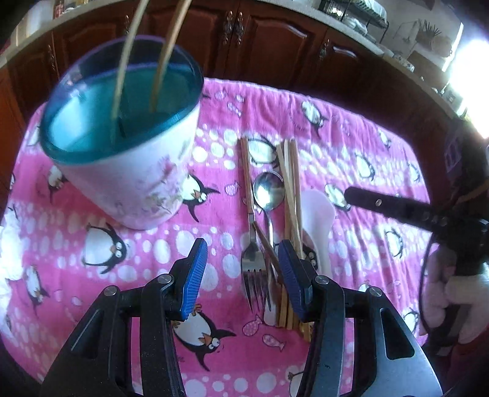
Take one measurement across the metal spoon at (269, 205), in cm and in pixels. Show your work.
Real size ≈ 8.4 cm
Endpoints: (267, 171), (273, 247)
Size in pixels = √((273 − 267)² + (247 − 171)²) = 76 px
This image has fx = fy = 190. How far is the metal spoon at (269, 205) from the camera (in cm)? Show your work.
Distance from the camera = focal length × real size ÷ size in pixels = 190 × 8.4 ÷ 76 = 21.0 cm
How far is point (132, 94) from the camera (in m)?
0.12
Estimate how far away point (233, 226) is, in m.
0.18
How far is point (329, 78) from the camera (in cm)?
74.8
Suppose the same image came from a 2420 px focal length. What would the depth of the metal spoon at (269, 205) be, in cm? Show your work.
Distance from the camera = focal length × real size ÷ size in pixels = 2420 × 8.4 ÷ 76 = 267.5 cm
